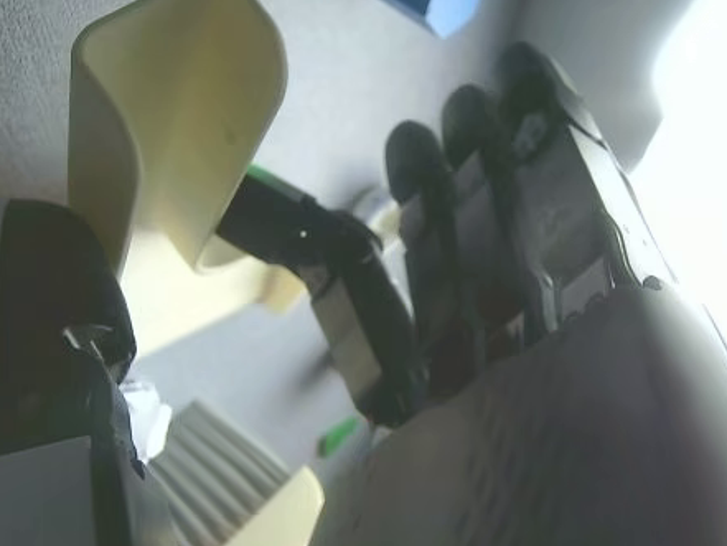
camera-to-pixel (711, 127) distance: 241 millimeters
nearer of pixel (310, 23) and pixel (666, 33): pixel (310, 23)
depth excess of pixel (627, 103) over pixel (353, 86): 42 millimeters
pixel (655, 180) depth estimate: 283 millimeters
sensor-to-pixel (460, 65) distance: 277 millimeters
